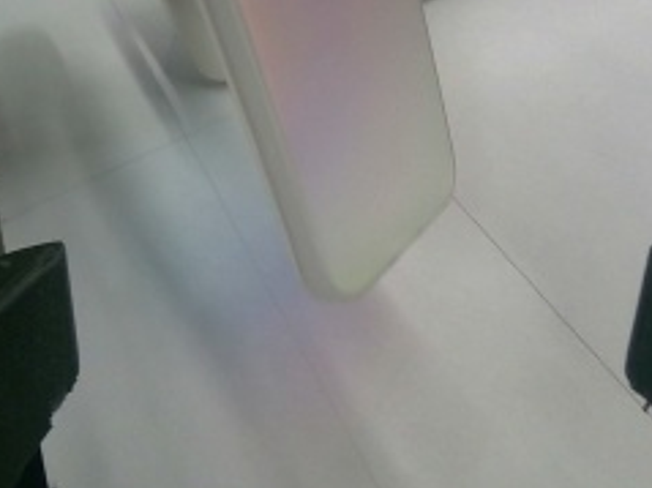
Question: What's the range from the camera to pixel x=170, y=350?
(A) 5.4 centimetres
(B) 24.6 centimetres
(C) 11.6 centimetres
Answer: (B)

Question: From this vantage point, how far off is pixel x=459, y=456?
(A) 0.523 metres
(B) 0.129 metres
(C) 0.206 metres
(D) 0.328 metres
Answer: (C)

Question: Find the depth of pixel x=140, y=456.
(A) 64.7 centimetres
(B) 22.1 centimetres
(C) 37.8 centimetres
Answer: (B)

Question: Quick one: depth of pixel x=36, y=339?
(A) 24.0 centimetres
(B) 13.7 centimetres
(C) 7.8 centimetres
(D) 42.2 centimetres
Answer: (C)

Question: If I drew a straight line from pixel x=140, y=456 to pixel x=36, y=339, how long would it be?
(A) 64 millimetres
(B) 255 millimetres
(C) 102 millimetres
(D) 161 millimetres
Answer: (D)

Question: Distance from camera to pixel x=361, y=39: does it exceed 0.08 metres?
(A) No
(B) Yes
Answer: (B)

